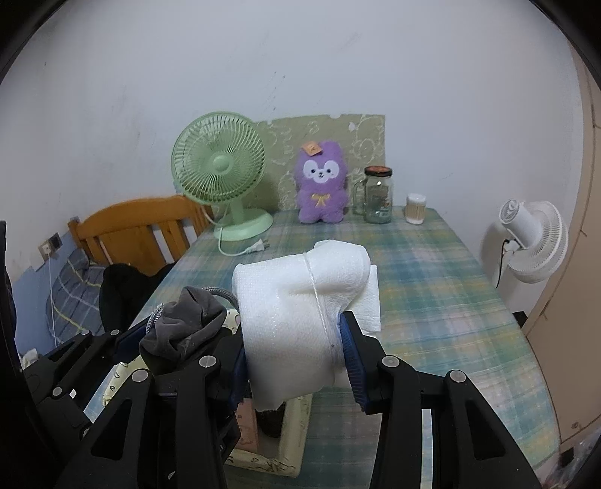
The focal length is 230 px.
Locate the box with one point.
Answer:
[263, 461]

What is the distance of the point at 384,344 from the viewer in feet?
0.944

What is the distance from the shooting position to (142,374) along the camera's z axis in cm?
6.2

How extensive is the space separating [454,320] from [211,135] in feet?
1.845

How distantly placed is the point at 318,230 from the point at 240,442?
0.488 meters

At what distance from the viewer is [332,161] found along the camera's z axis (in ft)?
1.822

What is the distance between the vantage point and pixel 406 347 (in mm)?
277

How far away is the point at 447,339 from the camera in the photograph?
270 millimetres

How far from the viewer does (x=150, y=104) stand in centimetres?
51.5

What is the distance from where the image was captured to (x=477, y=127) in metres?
0.464

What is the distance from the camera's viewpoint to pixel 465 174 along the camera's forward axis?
0.560 m

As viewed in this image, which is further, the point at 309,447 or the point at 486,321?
the point at 486,321

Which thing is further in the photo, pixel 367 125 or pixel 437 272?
pixel 367 125

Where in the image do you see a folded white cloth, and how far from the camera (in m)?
[297,301], 0.095 m

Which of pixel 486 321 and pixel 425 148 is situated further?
pixel 425 148

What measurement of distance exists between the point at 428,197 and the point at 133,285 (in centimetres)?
107.5

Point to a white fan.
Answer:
(533, 241)

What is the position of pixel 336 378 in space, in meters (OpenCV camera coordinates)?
(0.018, 0.057, 0.100)

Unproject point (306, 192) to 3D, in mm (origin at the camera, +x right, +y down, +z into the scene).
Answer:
(21, -172, 576)

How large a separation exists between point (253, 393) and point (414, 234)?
53.3 cm
